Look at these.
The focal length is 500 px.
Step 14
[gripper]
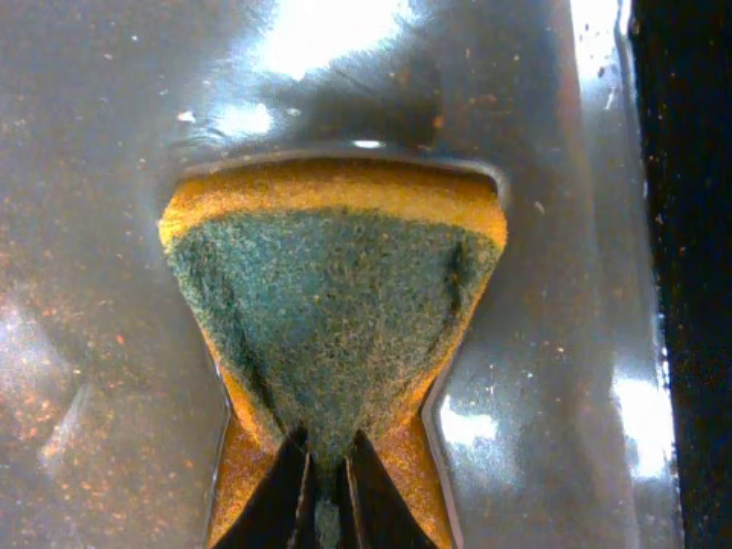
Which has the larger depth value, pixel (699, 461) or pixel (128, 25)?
pixel (699, 461)
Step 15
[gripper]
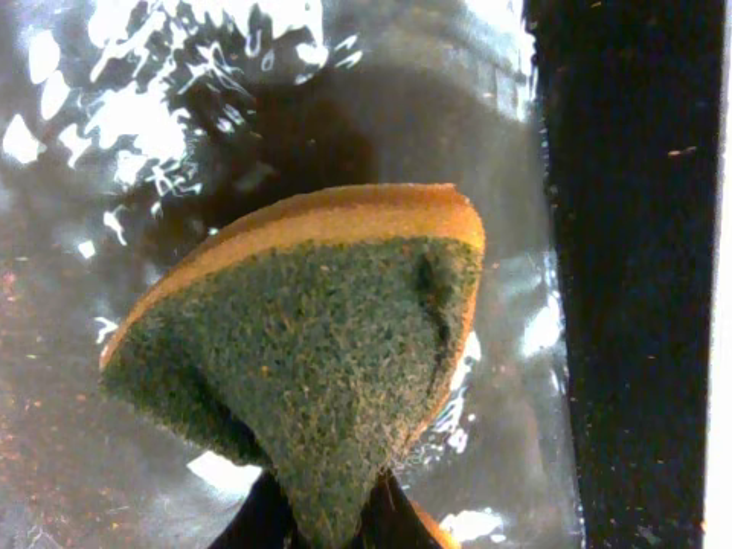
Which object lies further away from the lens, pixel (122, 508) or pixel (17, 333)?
pixel (122, 508)
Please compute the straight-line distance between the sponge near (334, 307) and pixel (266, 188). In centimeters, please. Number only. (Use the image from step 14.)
2.4
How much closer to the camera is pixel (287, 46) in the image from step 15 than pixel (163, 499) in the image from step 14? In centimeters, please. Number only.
2.1
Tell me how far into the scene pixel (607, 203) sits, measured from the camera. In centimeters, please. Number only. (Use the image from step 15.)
9.7
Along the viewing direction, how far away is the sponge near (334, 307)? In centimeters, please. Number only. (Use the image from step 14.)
8.8
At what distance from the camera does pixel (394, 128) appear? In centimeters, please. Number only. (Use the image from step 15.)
10.1
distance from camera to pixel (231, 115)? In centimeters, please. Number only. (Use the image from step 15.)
9.4
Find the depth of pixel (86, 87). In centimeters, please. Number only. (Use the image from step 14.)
8.5
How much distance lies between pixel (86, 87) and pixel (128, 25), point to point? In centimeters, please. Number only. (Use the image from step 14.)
1.4
